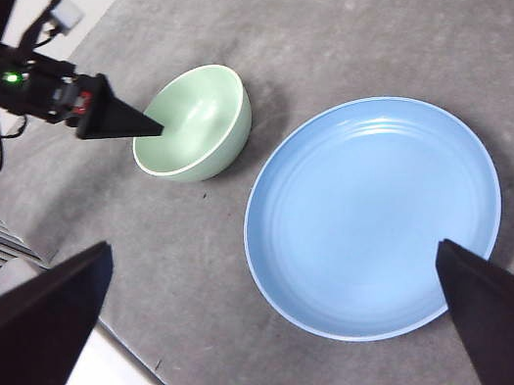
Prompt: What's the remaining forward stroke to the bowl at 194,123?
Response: ~39.4 centimeters

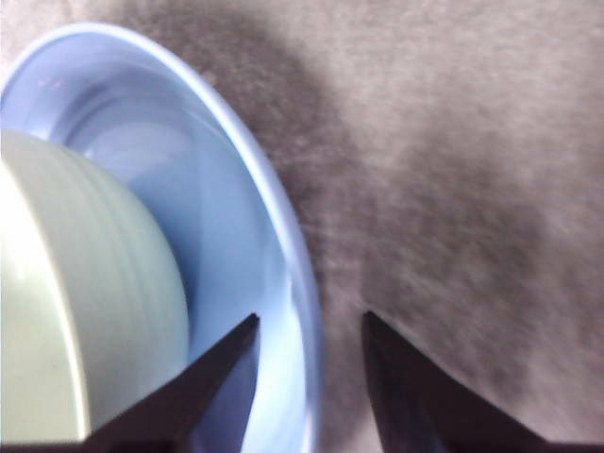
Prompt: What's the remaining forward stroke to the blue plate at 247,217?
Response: ~1.9 centimeters

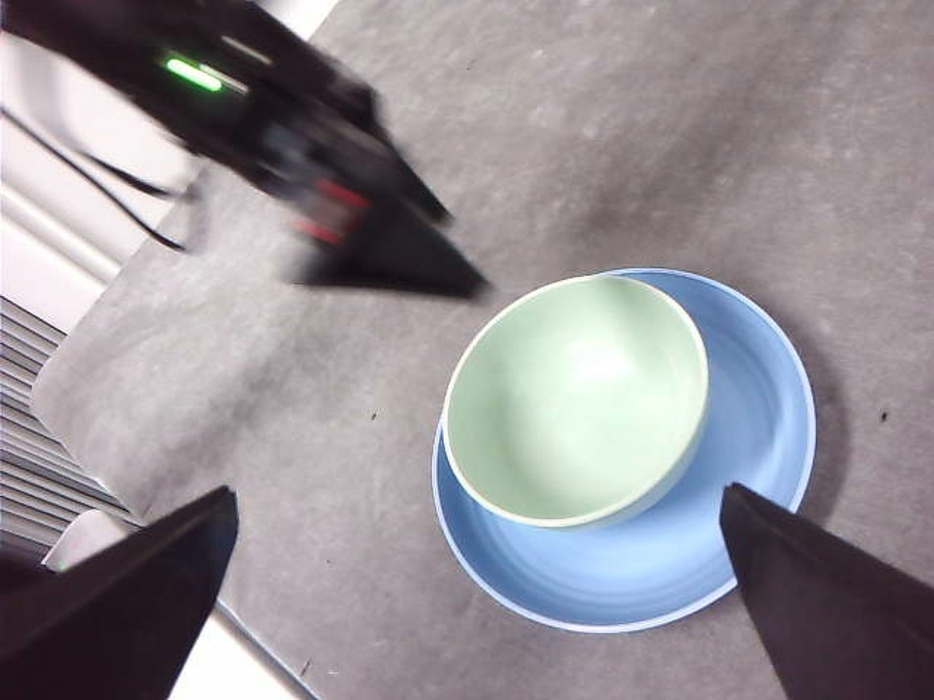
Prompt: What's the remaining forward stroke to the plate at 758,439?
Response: ~17.6 centimeters

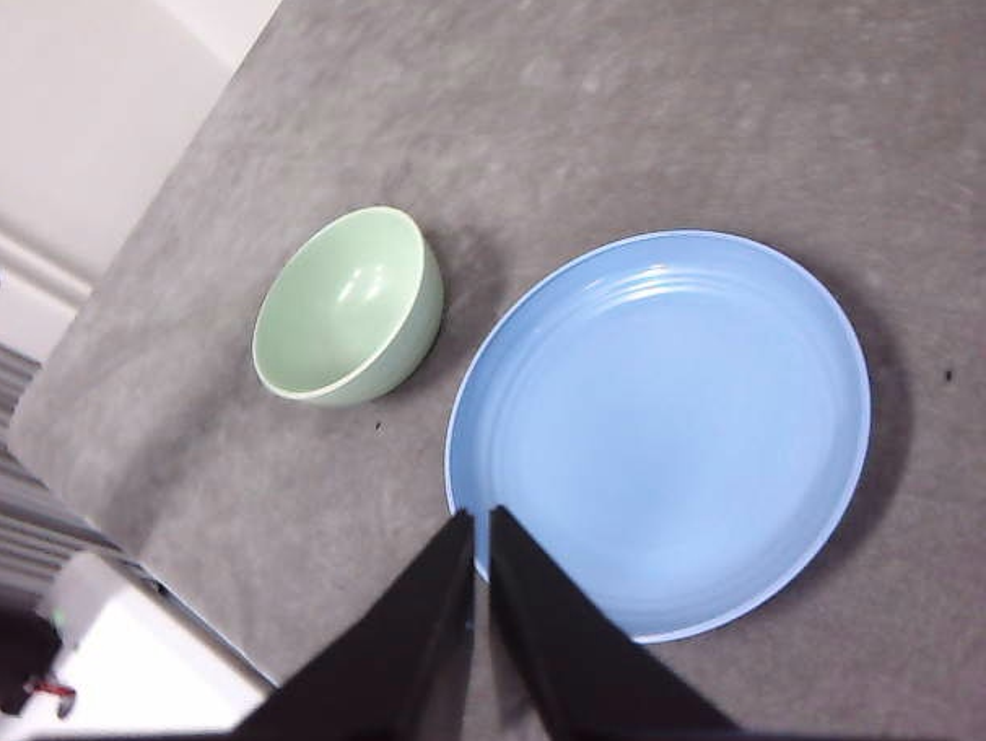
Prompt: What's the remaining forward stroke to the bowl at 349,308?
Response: ~40.0 centimeters

